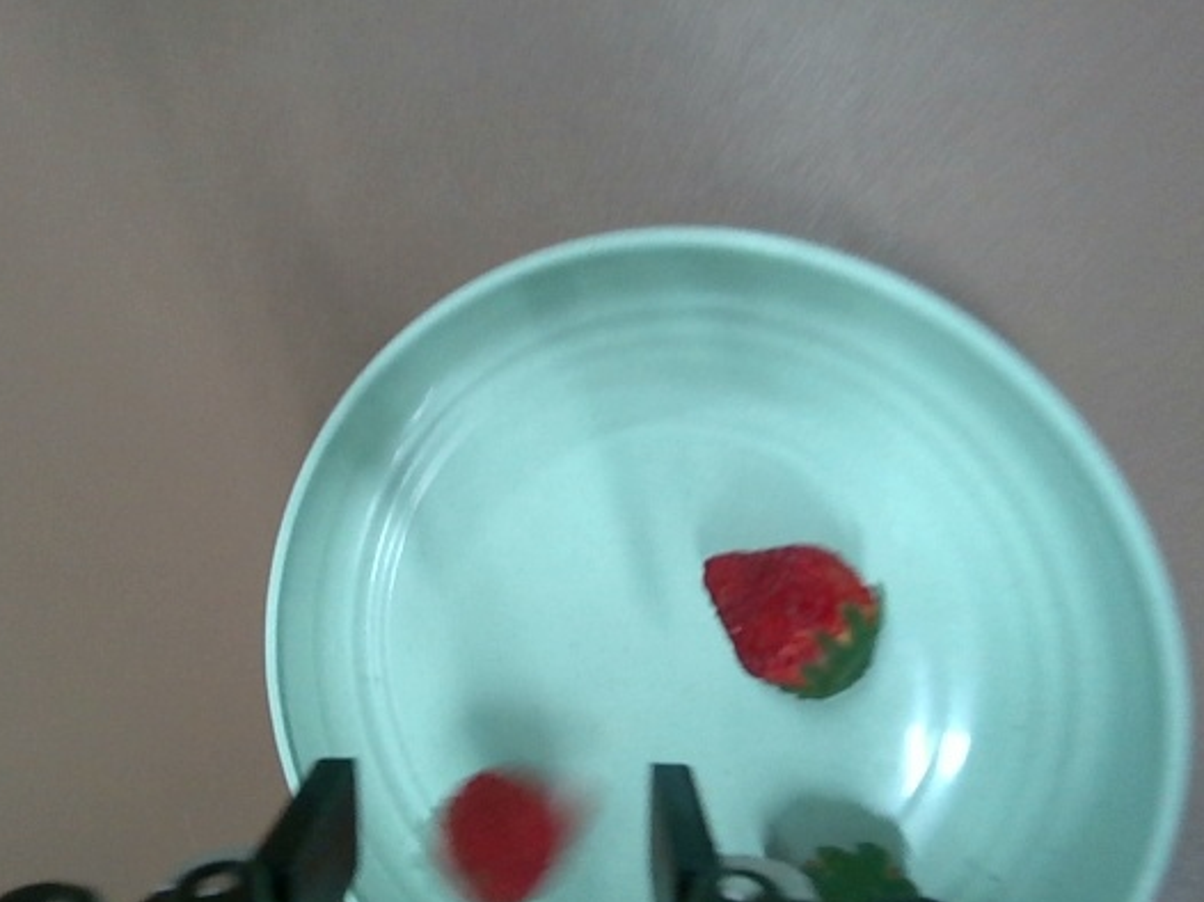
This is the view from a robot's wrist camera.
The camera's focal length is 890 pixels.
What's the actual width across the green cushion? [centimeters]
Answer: Green cushion not visible
Give the pixel coordinates of the plate.
Answer: (575, 404)
Jaw opening for the blurred strawberry? [centimeters]
Answer: 2.7
